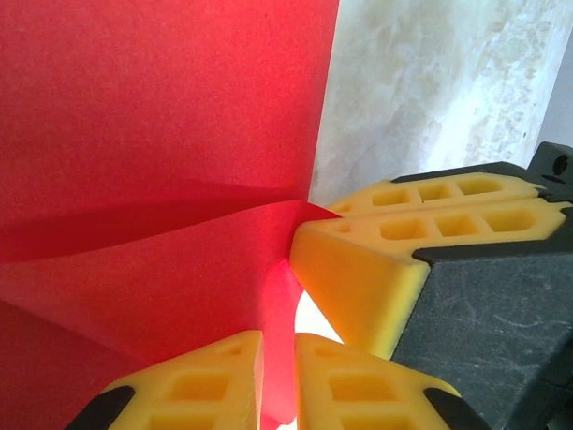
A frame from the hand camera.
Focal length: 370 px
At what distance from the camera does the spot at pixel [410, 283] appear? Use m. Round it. approximately 0.07 m
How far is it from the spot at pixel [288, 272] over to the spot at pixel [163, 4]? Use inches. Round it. approximately 3 in
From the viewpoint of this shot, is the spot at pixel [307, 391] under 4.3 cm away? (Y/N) N
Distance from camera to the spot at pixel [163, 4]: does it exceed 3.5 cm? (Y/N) Y
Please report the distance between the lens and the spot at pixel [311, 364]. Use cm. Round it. approximately 7 cm
